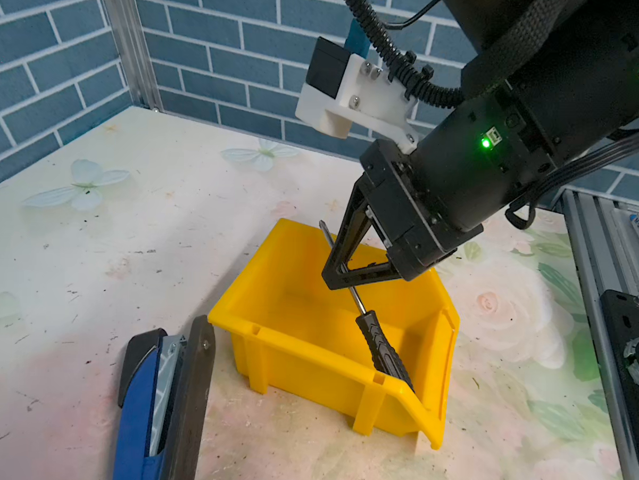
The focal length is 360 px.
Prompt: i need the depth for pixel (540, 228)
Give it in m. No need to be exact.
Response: Maybe 0.48 m.

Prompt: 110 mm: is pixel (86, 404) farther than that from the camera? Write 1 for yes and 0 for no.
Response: 1

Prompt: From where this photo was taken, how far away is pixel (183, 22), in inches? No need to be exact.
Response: Somewhere near 24 in.

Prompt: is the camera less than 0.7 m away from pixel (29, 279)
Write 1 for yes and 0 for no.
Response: 1

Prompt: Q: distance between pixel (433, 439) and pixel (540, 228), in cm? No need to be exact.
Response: The distance is about 37 cm.

